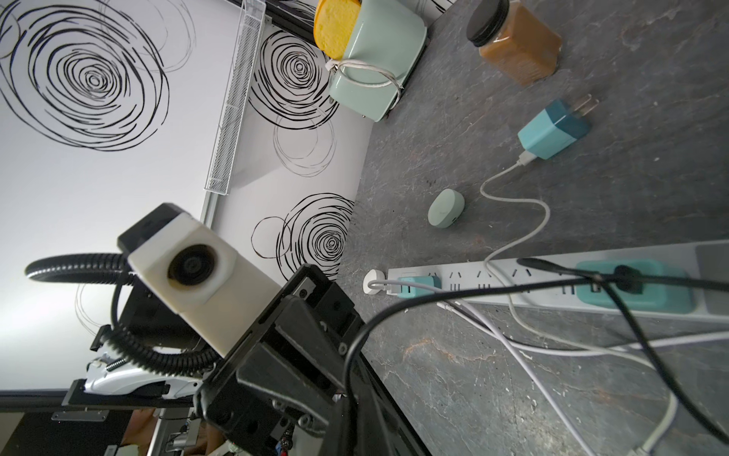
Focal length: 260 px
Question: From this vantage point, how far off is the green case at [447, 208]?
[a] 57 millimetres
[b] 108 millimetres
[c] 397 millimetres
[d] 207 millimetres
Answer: c

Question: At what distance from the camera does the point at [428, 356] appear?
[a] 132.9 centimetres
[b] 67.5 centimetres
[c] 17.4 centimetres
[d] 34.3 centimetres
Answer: d

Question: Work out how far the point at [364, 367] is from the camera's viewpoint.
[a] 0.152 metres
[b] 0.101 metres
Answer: b

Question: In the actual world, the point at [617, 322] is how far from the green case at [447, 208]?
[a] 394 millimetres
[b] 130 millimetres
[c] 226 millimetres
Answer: c

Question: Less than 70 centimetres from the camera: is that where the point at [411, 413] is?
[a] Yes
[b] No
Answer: a

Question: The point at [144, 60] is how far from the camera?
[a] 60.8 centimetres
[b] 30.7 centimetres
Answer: a

